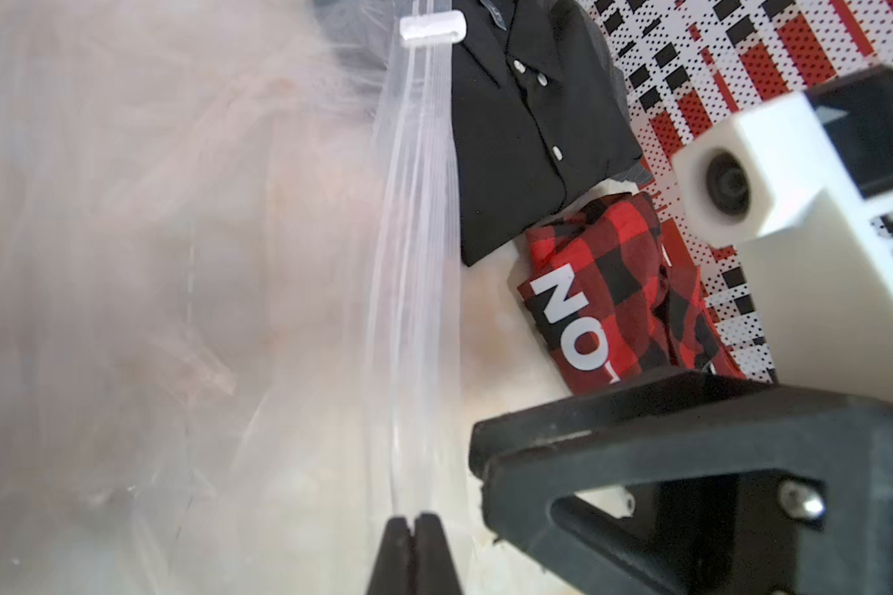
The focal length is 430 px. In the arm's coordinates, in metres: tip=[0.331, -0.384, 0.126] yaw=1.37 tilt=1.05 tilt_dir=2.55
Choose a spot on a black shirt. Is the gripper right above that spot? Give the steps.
Black shirt: pixel (538, 124)
Going straight down, the gripper lands at: (260, 531)
Error right in the picture ≈ 0.172 m
Error up in the picture ≈ 0.274 m
Picture right, in the arm's axes = (cos(yaw), sin(yaw)) = (cos(1.37), sin(1.37)) = (0.199, 0.980)
Picture up, in the arm's axes = (-sin(yaw), cos(yaw)) = (-0.980, 0.199)
Move = error right · picture right + error up · picture up = 0.172 · (0.199, 0.980) + 0.274 · (-0.980, 0.199) = (-0.234, 0.223) m
New position = tip + move = (0.331, -0.384) + (-0.234, 0.223) = (0.097, -0.161) m
Length of the move = √((-0.234)² + 0.223²) = 0.323 m
Lined up (within 0.02 m)? 0.323 ≥ 0.02, so no
